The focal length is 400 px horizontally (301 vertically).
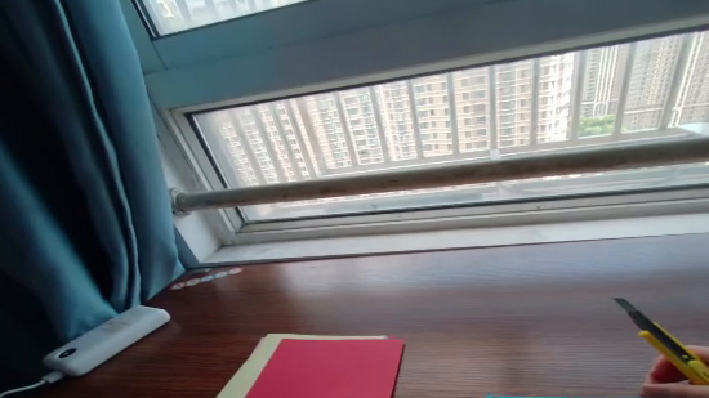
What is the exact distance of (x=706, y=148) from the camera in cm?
52.2

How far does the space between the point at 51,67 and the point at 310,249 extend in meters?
0.45

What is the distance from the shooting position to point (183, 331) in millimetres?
544

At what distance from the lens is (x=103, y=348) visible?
1.570 ft

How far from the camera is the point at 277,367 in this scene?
38.2cm

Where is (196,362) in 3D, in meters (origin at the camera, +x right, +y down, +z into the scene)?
(-0.197, 0.259, 0.446)

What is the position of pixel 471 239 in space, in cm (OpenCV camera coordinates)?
(20.2, 9.0, 69.4)

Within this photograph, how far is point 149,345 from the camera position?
0.52m

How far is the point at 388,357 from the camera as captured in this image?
0.37m

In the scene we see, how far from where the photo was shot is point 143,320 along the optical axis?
52.6 cm

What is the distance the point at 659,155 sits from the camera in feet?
1.77

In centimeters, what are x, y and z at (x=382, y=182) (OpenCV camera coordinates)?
(4.2, -2.9, 63.6)

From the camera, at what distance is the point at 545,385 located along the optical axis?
0.30 metres
